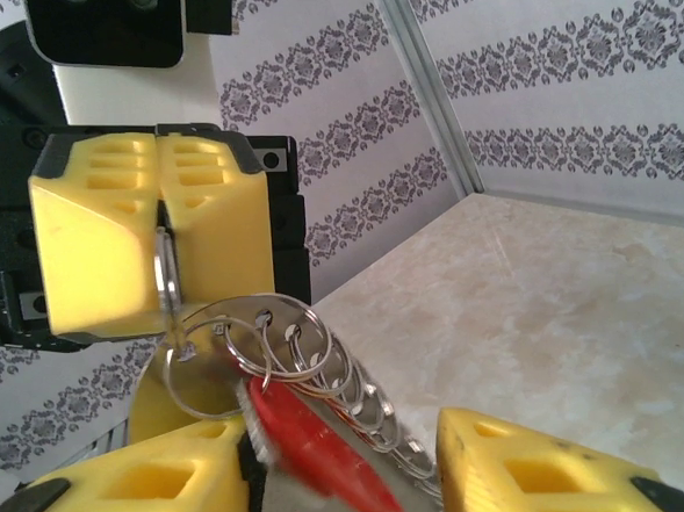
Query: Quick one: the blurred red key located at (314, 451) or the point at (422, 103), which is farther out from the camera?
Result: The point at (422, 103).
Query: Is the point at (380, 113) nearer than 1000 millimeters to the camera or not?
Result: Yes.
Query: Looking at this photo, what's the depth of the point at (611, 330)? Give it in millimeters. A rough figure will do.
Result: 432 millimeters.
